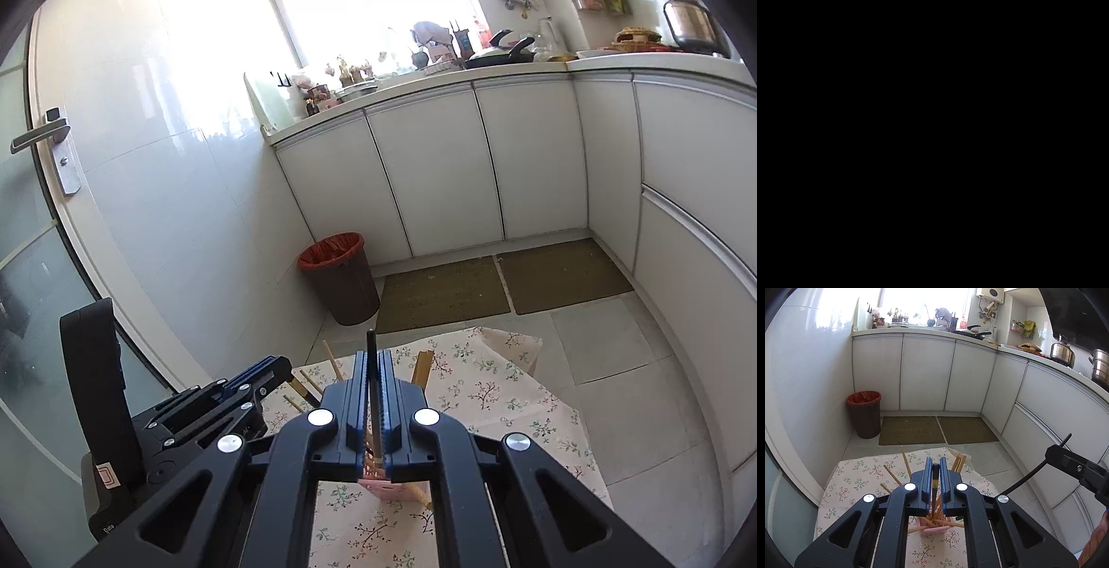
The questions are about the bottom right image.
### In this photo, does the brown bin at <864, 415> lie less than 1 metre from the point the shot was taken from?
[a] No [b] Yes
b

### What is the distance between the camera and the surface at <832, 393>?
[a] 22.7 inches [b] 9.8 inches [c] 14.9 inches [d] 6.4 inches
a

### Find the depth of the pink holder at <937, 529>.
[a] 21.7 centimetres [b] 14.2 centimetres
a

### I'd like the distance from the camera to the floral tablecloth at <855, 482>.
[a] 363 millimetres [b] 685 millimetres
a

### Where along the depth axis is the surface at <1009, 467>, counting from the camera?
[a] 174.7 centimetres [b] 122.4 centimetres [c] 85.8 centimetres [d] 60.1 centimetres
c

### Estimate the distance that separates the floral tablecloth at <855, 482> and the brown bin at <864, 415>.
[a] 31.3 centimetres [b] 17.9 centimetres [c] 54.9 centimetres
c

